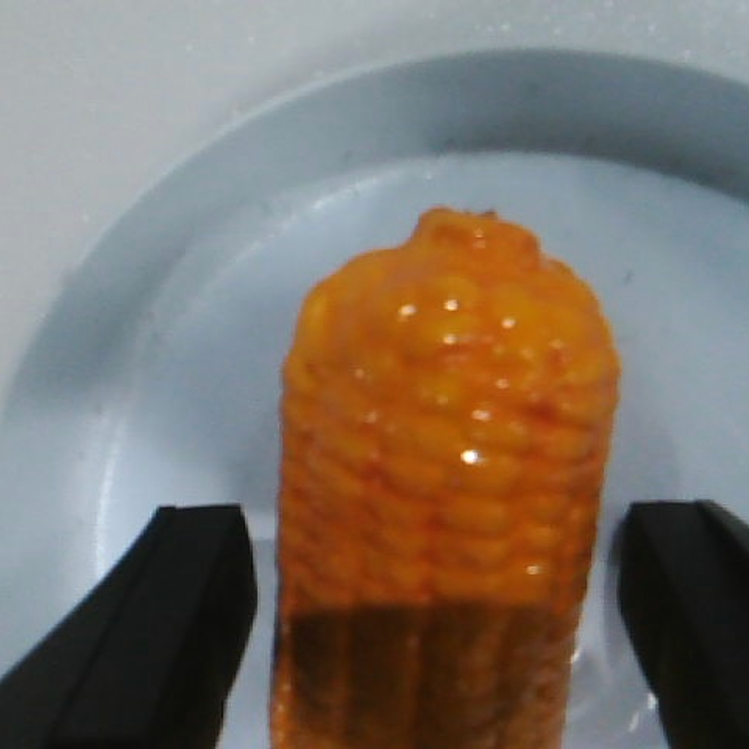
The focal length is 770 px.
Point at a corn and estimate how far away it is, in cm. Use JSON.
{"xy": [451, 365], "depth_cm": 9.2}
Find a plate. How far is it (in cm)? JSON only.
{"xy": [740, 233], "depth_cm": 12.5}
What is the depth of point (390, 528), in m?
0.097
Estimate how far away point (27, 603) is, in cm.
15.4
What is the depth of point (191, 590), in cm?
9.2
